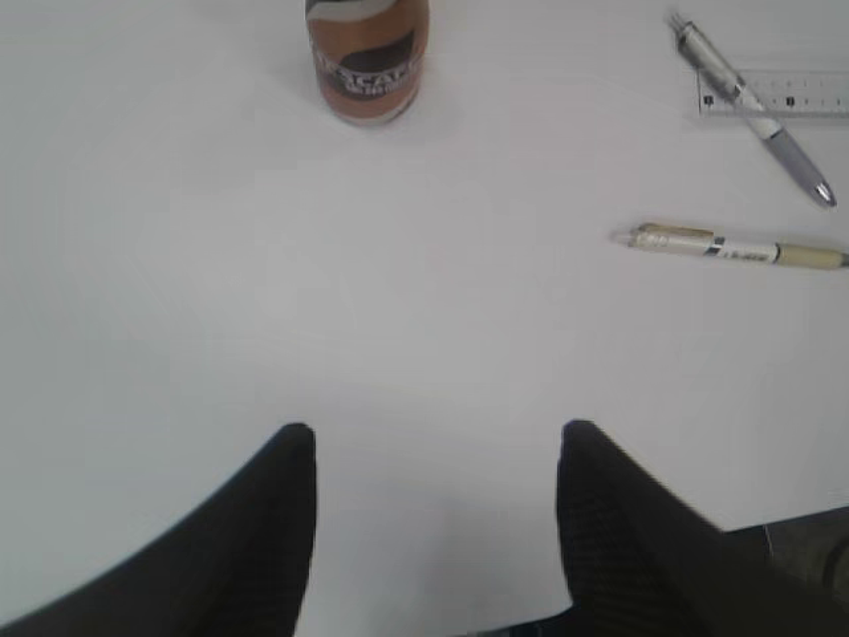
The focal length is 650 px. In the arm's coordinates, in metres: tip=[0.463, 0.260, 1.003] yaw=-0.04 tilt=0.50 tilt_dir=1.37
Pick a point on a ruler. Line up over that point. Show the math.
Ruler: pixel (796, 92)
Spot straight below the gripper: (394, 407)
Error right in the image: about 0.235 m
Error up in the image: about 0.186 m
Image right, in the arm's axes = (cos(yaw), sin(yaw)) = (cos(-0.04), sin(-0.04)) = (0.999, -0.040)
Image up, in the arm's axes = (-sin(yaw), cos(yaw)) = (0.040, 0.999)
Move = error right * image right + error up * image up = 0.235 * (0.999, -0.040) + 0.186 * (0.040, 0.999) = (0.242, 0.176) m
New position = tip + move = (0.463, 0.260) + (0.242, 0.176) = (0.705, 0.436) m
Distance to move = sqrt(0.242^2 + 0.176^2) = 0.299 m
Lined up before moving (within 0.02 m)? 0.299 >= 0.02, so no
